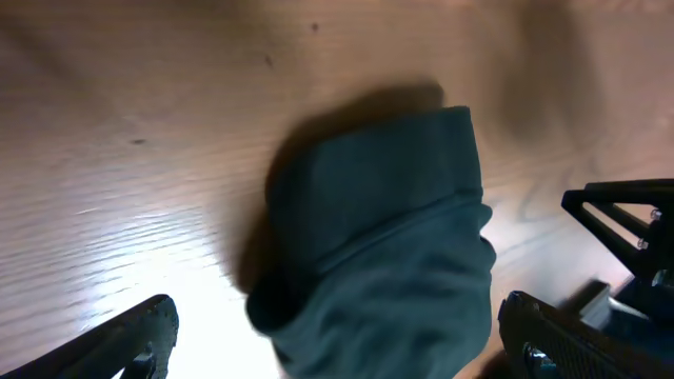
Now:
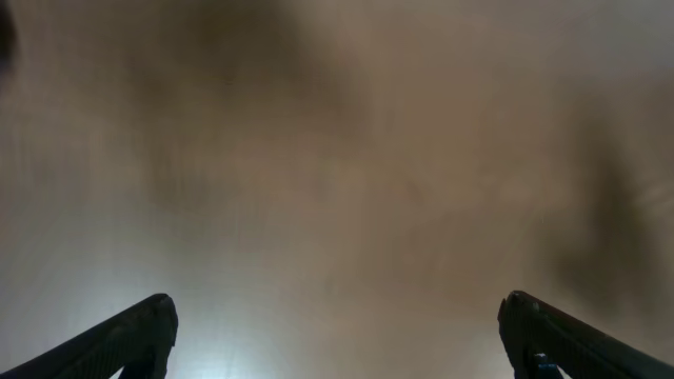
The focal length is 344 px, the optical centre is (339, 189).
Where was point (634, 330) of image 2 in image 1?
[564, 147]
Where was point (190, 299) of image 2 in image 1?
out of view
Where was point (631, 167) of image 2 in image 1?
out of view
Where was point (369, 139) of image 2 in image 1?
out of view
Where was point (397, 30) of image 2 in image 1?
out of view
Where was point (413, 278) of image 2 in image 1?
[287, 119]
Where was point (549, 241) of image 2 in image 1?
[469, 53]
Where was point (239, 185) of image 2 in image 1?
out of view
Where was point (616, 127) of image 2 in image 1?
out of view
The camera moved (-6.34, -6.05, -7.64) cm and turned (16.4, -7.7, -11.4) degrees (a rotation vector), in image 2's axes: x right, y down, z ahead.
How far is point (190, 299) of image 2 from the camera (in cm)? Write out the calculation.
In image 1: out of view, so can't triangulate
Depth by eye: about 22.1 cm
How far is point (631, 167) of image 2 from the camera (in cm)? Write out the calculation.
In image 1: out of view, so can't triangulate
Depth by eye: about 43.5 cm
